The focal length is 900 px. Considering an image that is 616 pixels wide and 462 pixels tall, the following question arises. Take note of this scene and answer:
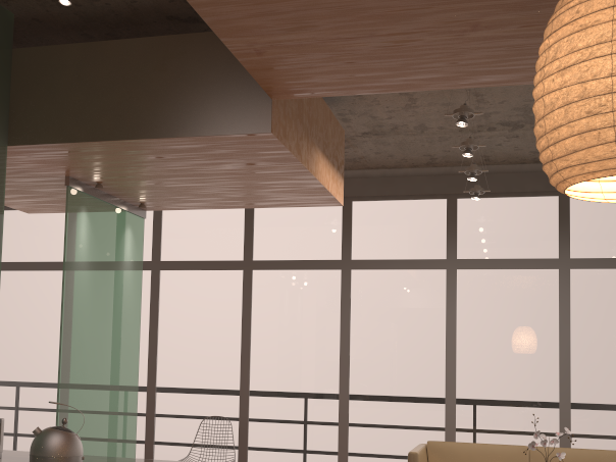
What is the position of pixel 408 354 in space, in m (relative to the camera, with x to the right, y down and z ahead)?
(0.97, 1.20, 8.78)

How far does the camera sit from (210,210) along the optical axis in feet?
31.0

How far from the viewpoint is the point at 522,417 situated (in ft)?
27.8

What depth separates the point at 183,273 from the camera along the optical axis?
30.8ft

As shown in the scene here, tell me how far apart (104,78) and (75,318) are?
5.78ft

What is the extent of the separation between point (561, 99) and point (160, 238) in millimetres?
8048

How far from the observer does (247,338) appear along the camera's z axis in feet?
30.0

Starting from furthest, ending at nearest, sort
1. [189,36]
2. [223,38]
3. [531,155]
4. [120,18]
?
[531,155] → [120,18] → [189,36] → [223,38]

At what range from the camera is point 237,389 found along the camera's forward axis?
357 inches

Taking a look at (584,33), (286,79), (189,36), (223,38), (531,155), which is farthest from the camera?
(531,155)

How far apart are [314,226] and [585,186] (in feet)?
23.7

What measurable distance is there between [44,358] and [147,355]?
1216 millimetres

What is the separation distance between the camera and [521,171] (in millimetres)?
8833

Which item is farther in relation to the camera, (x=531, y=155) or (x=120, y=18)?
(x=531, y=155)

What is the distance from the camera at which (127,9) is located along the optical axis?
5.12 meters

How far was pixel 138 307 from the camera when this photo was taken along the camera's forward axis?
6954 millimetres

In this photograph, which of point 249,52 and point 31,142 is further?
point 31,142

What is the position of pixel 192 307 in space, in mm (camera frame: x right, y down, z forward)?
(-1210, 799, 9318)

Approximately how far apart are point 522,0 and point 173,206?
3.94m

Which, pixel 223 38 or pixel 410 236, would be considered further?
pixel 410 236

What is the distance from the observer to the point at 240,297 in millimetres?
9221

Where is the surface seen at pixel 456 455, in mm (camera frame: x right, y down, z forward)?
(1199, 1823, 7343)

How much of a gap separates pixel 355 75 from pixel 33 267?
641 cm
